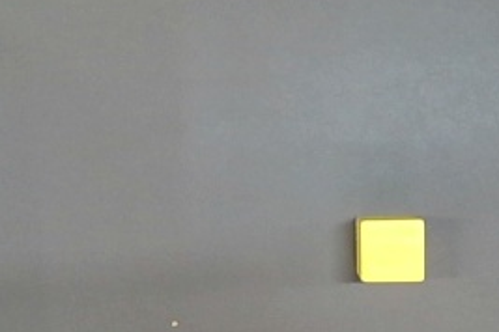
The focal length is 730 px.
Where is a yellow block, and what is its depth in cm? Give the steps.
Location: (391, 249)
Edge pixels: (354, 249), (425, 249)
Span in the image = 425 − 354 = 71 px
Real span ≈ 5.5 cm
Depth = focal length × real span / span in the image = 730 × 5.5 / 71 = 56.5 cm
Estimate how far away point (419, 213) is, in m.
0.61
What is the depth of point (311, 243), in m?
0.61
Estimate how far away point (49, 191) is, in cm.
61.2
